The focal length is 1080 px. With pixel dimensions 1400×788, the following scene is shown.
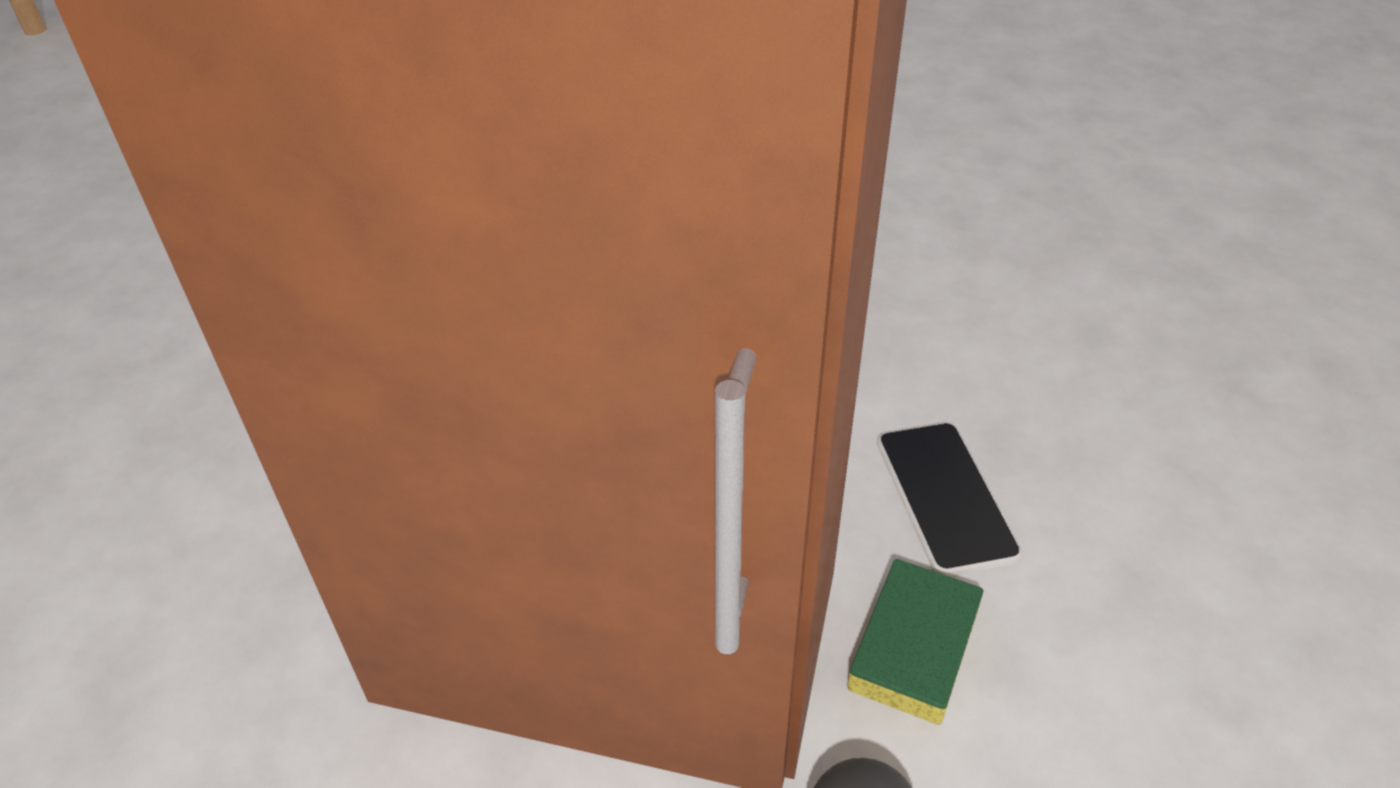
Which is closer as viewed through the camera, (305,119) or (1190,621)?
(305,119)

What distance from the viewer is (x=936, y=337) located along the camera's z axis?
985 millimetres

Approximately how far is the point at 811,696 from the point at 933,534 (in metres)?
0.165

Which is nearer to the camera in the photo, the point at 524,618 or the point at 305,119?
the point at 305,119

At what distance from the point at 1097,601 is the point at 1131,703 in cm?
8.1

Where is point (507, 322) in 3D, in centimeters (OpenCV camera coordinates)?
(-7.9, -2.9, 44.0)

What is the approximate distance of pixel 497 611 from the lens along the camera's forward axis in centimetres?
60.1

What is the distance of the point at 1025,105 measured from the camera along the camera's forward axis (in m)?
1.276

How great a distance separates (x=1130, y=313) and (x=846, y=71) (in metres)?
0.766

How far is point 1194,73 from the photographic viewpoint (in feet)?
4.351

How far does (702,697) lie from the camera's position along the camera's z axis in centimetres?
61.2

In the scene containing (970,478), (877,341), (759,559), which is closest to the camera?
(759,559)

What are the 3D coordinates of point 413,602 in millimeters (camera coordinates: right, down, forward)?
(-164, 120, 617)

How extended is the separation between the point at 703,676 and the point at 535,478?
166 mm

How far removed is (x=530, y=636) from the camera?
61.1cm

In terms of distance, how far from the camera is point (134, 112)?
1.344 ft

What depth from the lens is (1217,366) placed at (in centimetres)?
95.3

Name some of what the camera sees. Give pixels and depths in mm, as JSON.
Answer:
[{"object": "phone", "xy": [948, 500], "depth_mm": 837}]
